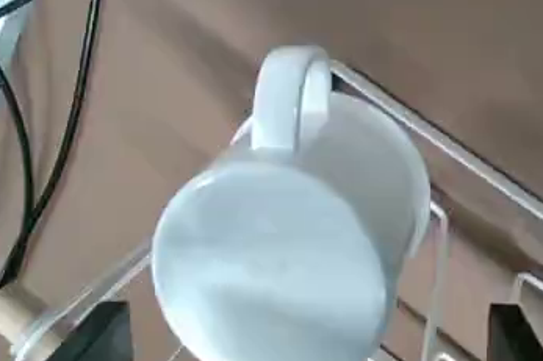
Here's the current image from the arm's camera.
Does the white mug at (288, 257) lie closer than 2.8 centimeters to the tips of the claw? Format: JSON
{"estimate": true}

